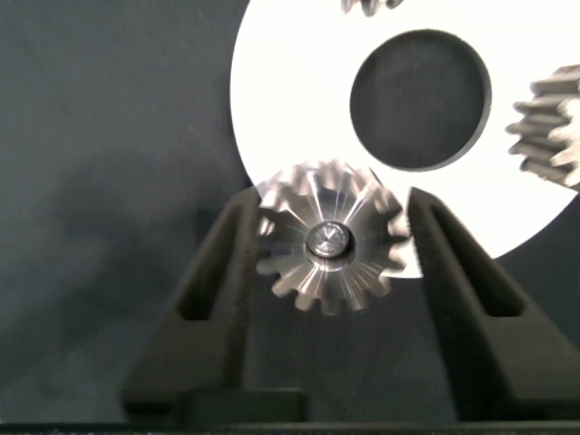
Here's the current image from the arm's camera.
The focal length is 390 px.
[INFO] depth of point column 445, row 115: 14.6 centimetres
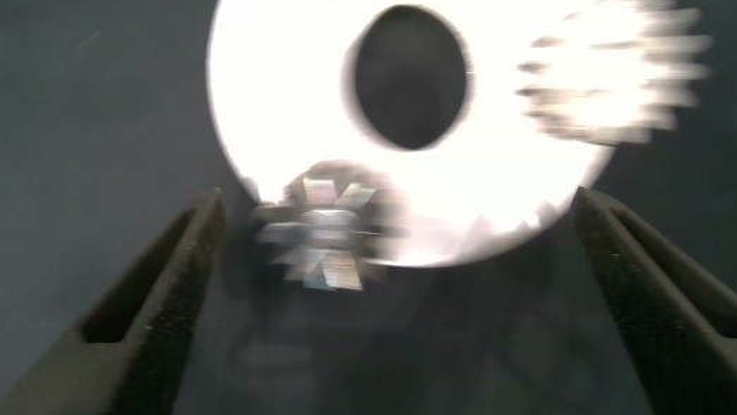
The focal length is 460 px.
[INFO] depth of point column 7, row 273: 18.8 centimetres
